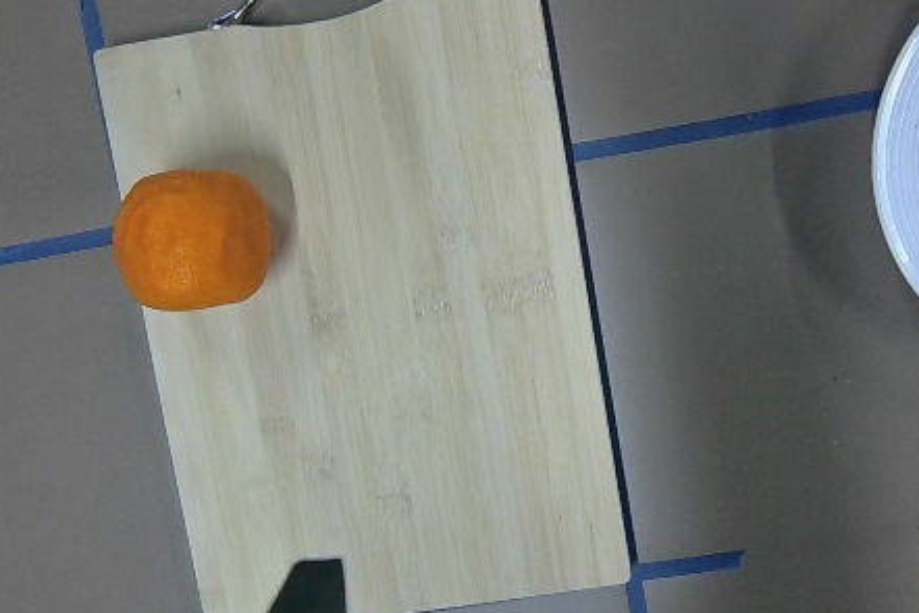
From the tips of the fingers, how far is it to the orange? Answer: Around 34.7cm
